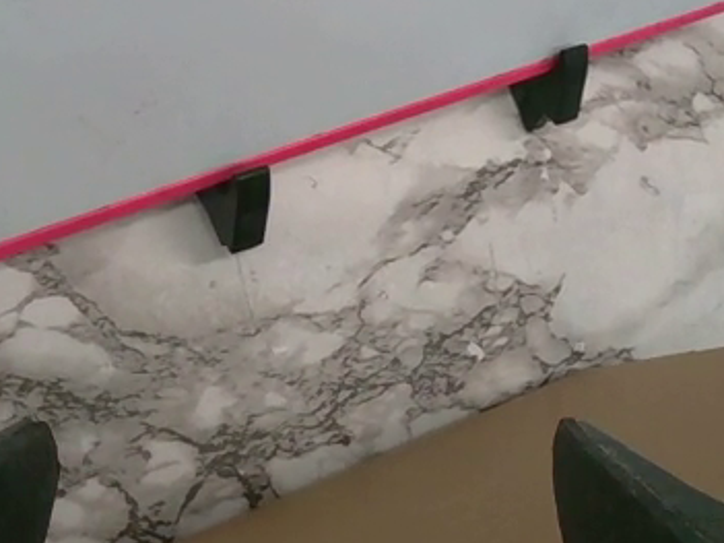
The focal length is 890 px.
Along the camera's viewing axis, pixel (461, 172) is 0.367m out.
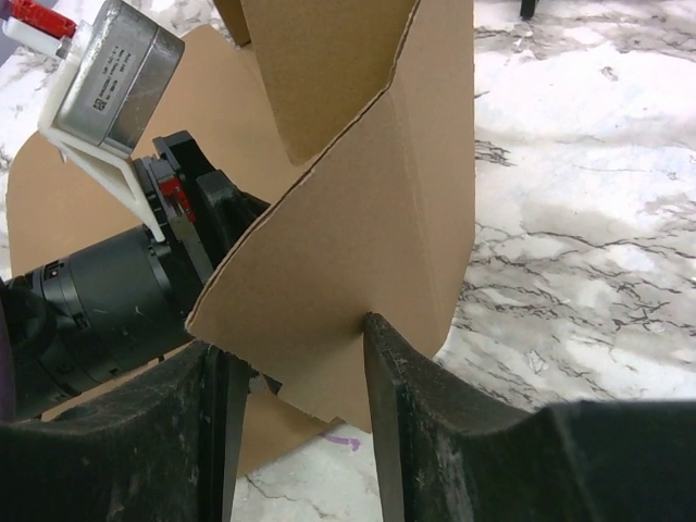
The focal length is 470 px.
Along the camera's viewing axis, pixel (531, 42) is 0.314m out.
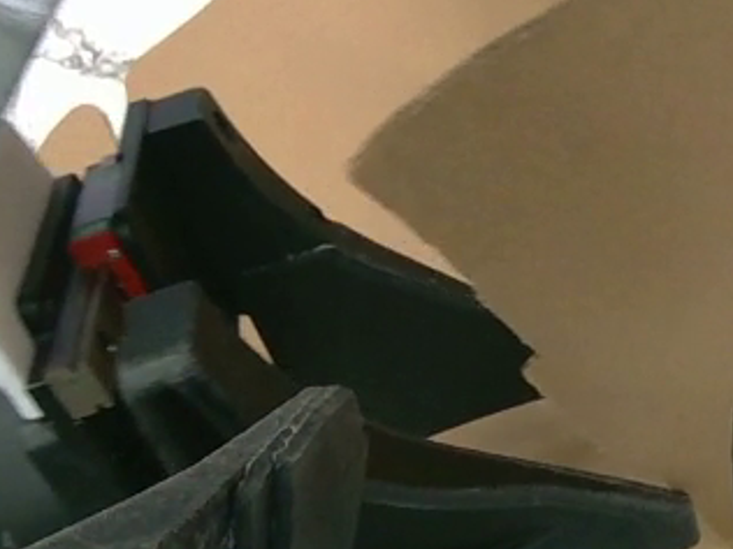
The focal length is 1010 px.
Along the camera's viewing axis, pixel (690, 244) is 0.150m out.
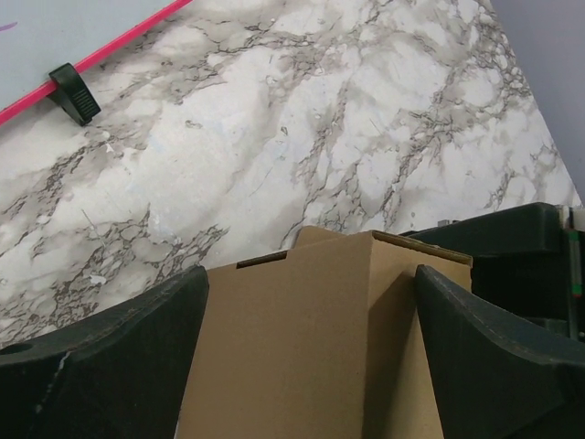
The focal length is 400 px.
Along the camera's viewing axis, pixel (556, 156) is 0.609m out.
